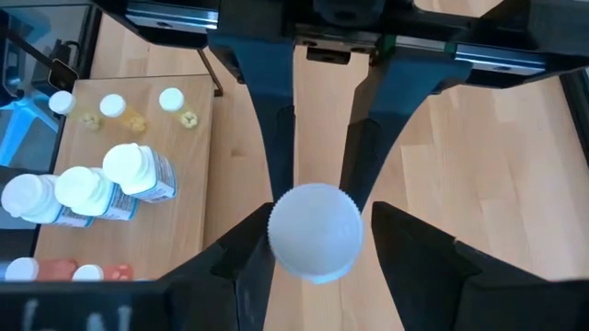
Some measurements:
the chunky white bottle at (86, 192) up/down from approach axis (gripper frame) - 7.3 centimetres down
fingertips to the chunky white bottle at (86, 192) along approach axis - 16.1 centimetres
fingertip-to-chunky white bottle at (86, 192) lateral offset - 21.2 centimetres to the left
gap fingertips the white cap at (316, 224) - 2.4 centimetres
